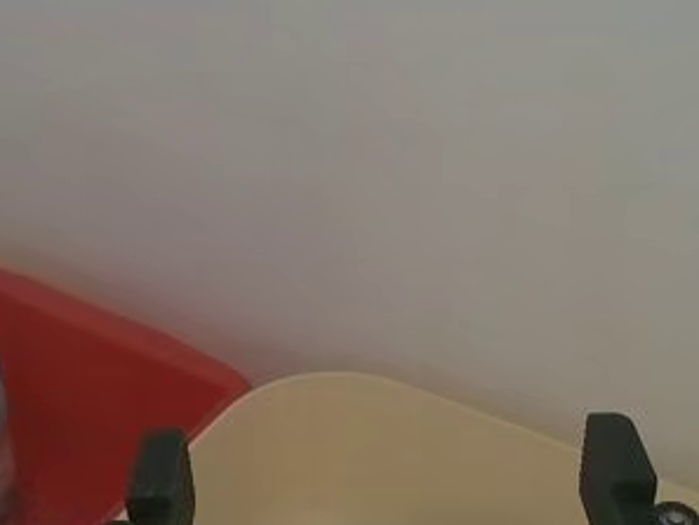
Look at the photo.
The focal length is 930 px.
Query: Find the distance between pixel (660, 340) and the camera.
Result: Pixel (660, 340) appears at a camera distance of 325 millimeters.
Query: How far is pixel (128, 241) from where the picture was taken?
Result: The z-distance from the camera to pixel (128, 241) is 420 millimeters.
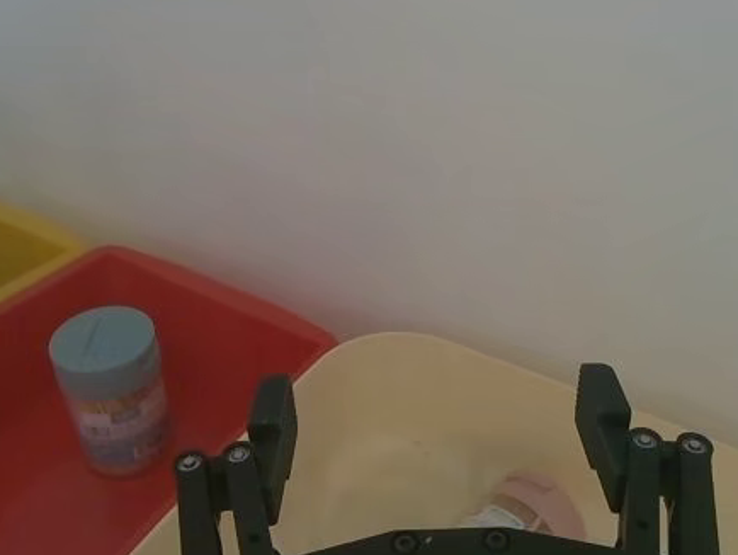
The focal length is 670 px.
Query: Find the distance between pixel (357, 140) and the camera.
Result: Pixel (357, 140) appears at a camera distance of 345 millimeters.
Query: How far is pixel (305, 426) from where the picture was taken?
Result: The z-distance from the camera to pixel (305, 426) is 342 millimeters.
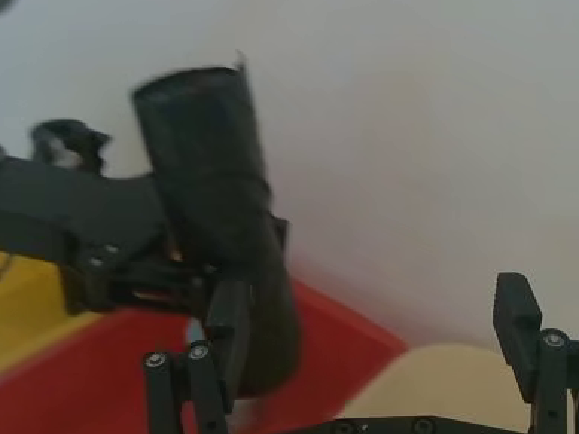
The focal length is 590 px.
Query: Find the distance between pixel (148, 235) and the camera.
Result: Pixel (148, 235) appears at a camera distance of 257 millimeters.
Query: How far is pixel (265, 112) from where the picture was taken?
Result: The z-distance from the camera to pixel (265, 112) is 451 millimeters.
